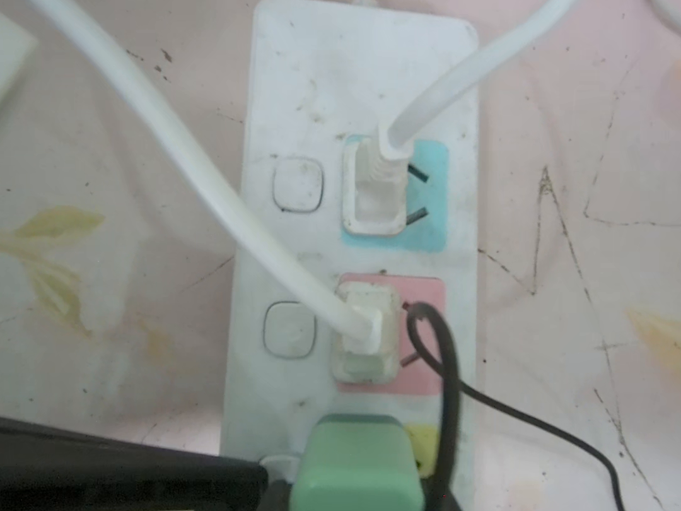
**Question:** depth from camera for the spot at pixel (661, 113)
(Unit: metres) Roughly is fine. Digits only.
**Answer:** 0.18

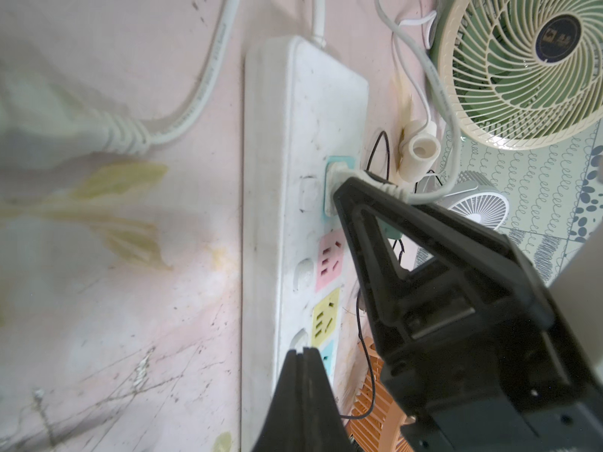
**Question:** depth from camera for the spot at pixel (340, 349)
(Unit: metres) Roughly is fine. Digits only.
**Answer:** 0.27

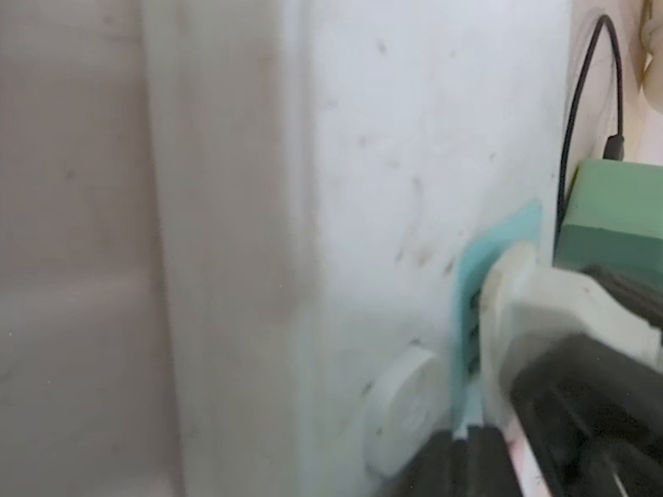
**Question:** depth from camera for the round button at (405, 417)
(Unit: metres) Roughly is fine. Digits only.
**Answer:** 0.09

